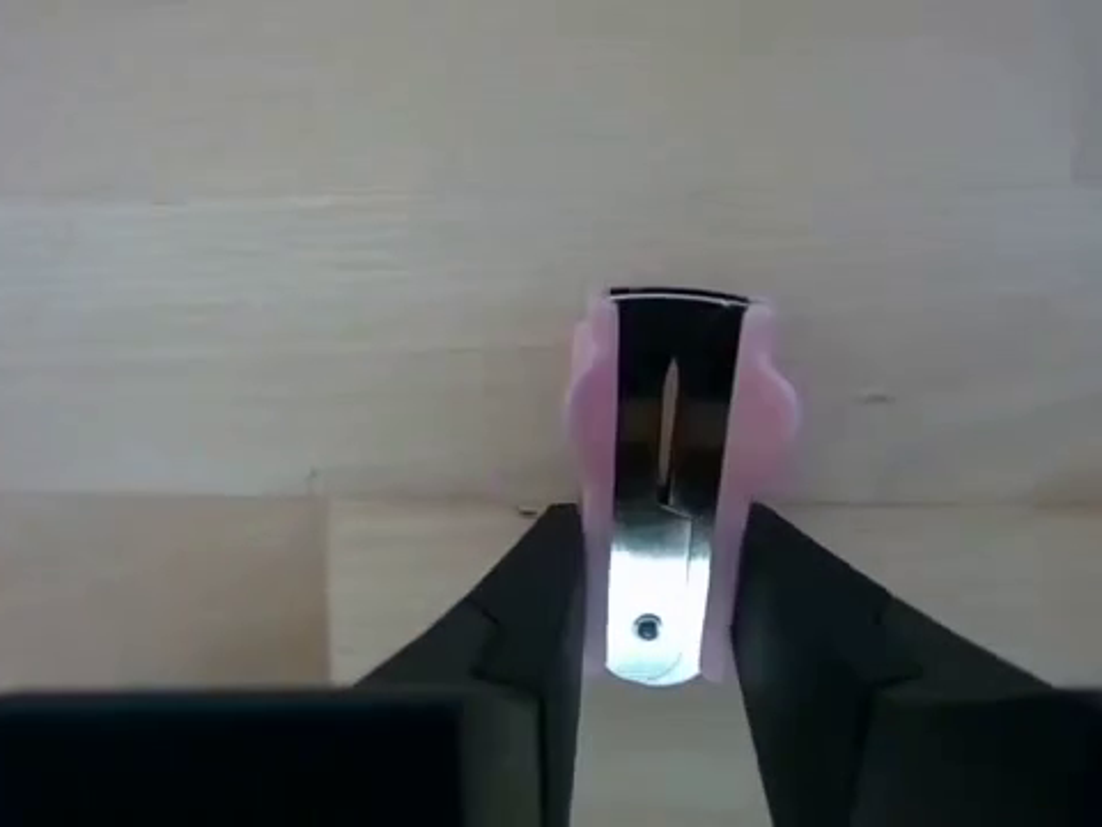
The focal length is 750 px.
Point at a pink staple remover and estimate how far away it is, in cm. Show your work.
Location: (680, 400)
Opposite edges: (683, 290), (683, 681)
Size in pixels = 681 - 290 = 391 px
Real size ≈ 5.3 cm
Depth = focal length × real size / size in pixels = 750 × 5.3 / 391 = 10.2 cm
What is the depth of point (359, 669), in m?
0.115
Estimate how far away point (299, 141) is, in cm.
11.2
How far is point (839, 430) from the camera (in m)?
0.109
